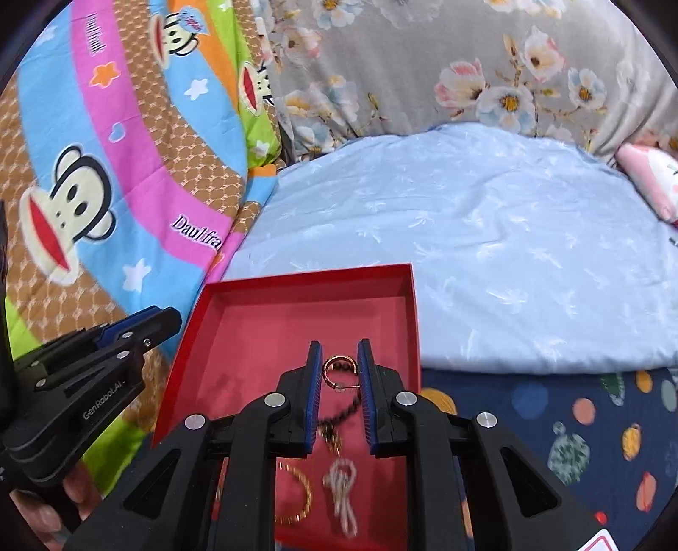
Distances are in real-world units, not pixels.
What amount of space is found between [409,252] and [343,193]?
0.265 m

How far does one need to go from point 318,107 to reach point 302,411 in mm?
1001

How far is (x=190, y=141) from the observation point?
449mm

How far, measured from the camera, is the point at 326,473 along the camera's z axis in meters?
0.178

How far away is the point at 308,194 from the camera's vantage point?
57.1cm

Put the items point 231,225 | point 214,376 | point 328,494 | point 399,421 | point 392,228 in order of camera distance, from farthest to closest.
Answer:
point 231,225 → point 392,228 → point 214,376 → point 328,494 → point 399,421

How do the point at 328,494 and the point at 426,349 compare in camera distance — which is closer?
the point at 328,494

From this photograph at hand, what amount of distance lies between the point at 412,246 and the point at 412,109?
676mm

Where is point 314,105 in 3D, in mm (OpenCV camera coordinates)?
(-94, -655, 793)

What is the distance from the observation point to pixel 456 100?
0.643 meters

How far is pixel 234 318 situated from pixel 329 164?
0.581 meters

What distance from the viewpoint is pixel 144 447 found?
216 mm

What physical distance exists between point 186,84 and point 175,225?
1.263 ft

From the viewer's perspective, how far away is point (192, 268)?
36.2 centimetres

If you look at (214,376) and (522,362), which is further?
(214,376)

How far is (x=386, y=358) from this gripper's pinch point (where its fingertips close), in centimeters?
11.6

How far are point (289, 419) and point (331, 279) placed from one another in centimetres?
19.6

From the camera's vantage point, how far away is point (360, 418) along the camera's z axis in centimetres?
20.5

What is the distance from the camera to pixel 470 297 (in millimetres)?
261

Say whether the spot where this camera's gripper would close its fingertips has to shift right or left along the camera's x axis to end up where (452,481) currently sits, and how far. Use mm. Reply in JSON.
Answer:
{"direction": "right", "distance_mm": 24}

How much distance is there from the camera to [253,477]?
0.150 ft

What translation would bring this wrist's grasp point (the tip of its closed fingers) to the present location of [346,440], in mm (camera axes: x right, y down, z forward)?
(4, 94, 65)

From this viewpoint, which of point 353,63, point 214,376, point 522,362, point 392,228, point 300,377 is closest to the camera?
point 300,377

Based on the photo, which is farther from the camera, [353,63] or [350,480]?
[353,63]

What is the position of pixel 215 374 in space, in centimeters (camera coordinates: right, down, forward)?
(-14.4, 10.2, 26.5)

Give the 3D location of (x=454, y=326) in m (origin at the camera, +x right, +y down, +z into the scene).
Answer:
(0.112, 0.040, 0.240)

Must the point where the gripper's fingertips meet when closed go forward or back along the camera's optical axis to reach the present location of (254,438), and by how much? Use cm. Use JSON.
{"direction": "back", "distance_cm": 7.1}
